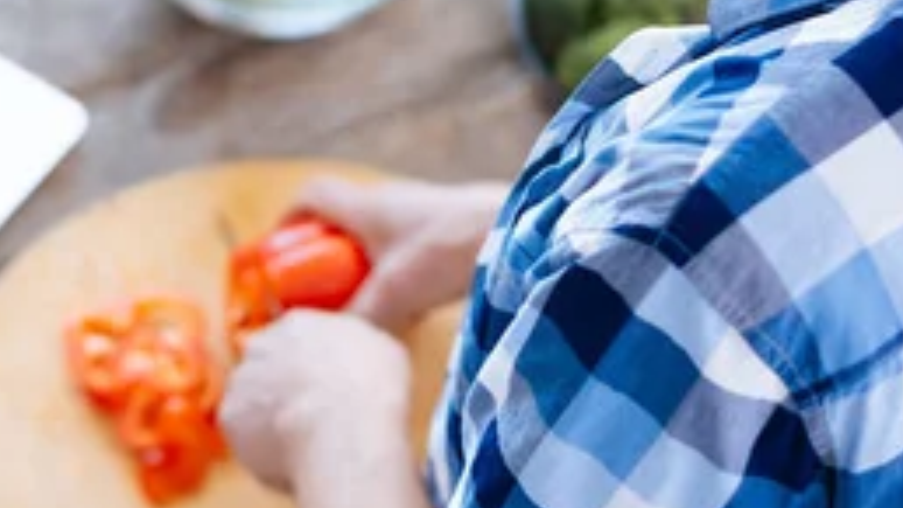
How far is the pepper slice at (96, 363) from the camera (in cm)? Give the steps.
Opposite edges: (107, 312), (108, 413)
Real span ~ 6.8 cm
Span in the image = sqrt((108 - 107)**2 + (413 - 312)**2) = 101 px
Focal length ~ 2090 px
Distance from the camera = focal length * real span / span in the image = 2090 * 6.8 / 101 = 140.7 cm
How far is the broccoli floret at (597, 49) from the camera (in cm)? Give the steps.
Opposite edges: (561, 90), (639, 22)
Real span ~ 7.5 cm
Span in the image = sqrt((639 - 561)**2 + (90 - 22)**2) = 103 px
Distance from the camera = focal length * real span / span in the image = 2090 * 7.5 / 103 = 152.2 cm
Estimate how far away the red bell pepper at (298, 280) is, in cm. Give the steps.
Opposite edges: (227, 316), (370, 261)
Real span ~ 10.6 cm
Span in the image = sqrt((370 - 227)**2 + (316 - 261)**2) = 153 px
Distance from the camera = focal length * real span / span in the image = 2090 * 10.6 / 153 = 144.8 cm
